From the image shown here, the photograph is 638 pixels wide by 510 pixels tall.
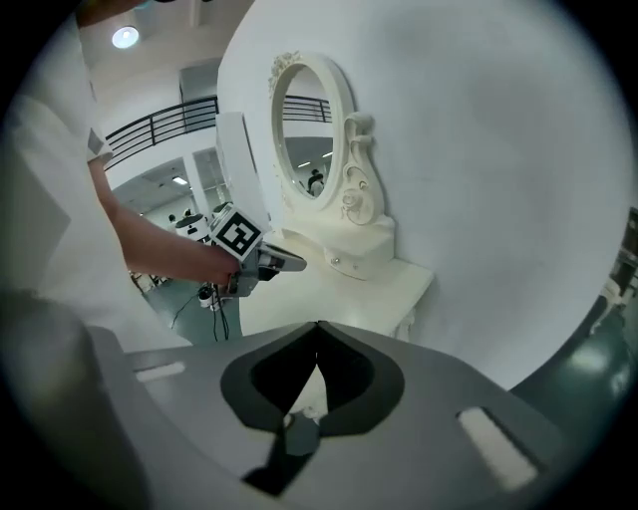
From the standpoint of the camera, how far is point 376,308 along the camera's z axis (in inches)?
11.90

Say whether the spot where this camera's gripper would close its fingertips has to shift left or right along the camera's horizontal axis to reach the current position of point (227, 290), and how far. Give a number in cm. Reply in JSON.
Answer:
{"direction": "left", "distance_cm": 16.9}

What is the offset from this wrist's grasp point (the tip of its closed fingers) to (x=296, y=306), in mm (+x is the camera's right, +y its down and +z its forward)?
(-50, 81, 254)

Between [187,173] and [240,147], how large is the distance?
7.639ft

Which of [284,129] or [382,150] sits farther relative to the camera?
[284,129]

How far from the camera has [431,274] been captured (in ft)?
1.143

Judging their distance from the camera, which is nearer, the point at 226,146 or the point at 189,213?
the point at 226,146

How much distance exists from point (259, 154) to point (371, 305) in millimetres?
1403

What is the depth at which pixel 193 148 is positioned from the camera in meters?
2.194

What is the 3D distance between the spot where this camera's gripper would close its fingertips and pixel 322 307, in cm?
24.7

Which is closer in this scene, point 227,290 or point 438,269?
point 227,290

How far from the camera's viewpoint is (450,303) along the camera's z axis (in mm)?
335

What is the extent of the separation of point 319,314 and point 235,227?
9.68 inches

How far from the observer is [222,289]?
0.257 meters

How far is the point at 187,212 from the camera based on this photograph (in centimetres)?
237.4

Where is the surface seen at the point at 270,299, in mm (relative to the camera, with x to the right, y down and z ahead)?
(-139, 133, 407)

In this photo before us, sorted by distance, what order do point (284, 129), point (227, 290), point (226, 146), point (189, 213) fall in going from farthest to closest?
point (189, 213), point (226, 146), point (284, 129), point (227, 290)

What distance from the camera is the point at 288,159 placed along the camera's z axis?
751 mm

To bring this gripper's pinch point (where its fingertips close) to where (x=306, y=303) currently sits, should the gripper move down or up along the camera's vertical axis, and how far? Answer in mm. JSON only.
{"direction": "down", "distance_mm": 74}

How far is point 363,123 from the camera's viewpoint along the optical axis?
31.7 centimetres

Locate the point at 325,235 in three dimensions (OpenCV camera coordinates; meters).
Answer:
(0.020, -0.058, 0.500)

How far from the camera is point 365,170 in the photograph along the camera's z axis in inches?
14.69

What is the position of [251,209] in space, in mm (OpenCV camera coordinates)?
(-696, -445, 1437)

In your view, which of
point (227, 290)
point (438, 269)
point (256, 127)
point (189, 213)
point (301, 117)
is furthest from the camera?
point (189, 213)

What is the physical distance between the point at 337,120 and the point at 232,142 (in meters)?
1.384

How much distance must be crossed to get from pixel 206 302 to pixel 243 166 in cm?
164.0

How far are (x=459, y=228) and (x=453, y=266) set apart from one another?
0.100m
